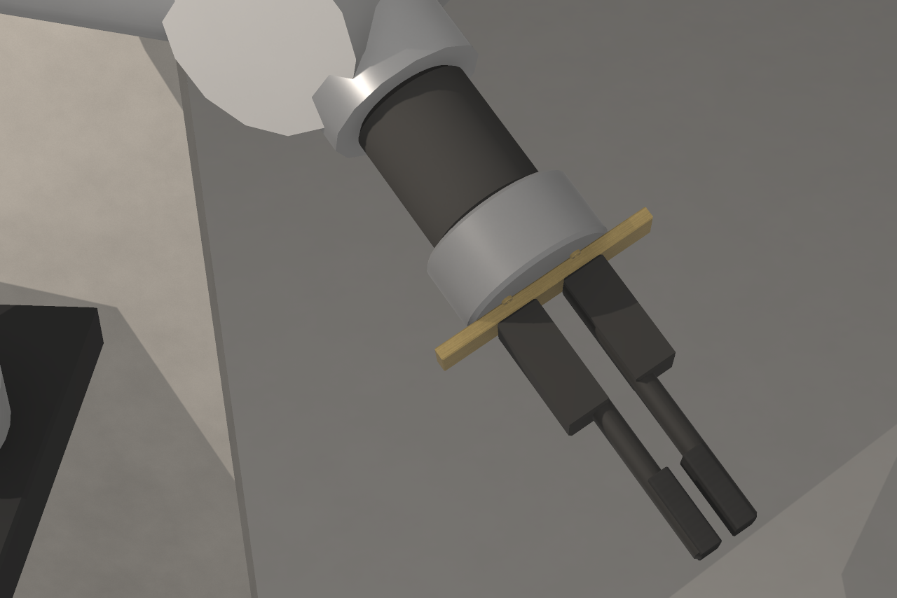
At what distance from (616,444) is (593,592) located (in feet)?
4.288

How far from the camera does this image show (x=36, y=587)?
1.552 metres

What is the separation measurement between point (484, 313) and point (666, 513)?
0.109 metres

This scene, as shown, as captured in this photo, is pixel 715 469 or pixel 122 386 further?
pixel 122 386

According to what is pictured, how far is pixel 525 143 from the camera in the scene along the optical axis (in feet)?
8.945

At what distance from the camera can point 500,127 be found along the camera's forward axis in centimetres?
80.1

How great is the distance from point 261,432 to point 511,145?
1.506 m

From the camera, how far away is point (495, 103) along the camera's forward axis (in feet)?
9.222

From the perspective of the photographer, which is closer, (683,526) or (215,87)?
(683,526)

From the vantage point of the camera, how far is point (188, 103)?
49.85 inches

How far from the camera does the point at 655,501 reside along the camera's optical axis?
76.6 centimetres

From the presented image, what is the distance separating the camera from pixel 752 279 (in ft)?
8.088

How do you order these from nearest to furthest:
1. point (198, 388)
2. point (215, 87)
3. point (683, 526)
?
point (683, 526) < point (215, 87) < point (198, 388)

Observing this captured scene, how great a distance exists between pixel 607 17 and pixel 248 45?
2.235 meters

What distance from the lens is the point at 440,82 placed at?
797 millimetres

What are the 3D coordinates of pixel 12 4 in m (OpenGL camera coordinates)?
(-0.189, 0.127, -0.832)

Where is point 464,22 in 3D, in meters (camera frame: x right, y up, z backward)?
(0.026, 0.430, -2.995)

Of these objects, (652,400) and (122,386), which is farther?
(122,386)

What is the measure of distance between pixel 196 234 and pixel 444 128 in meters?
0.552

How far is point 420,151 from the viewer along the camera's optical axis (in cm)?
78.9

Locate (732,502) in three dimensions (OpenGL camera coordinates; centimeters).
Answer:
(11.2, -8.0, -75.9)

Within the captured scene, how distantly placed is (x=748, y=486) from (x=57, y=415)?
1276mm

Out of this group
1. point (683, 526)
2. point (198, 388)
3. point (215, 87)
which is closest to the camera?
point (683, 526)
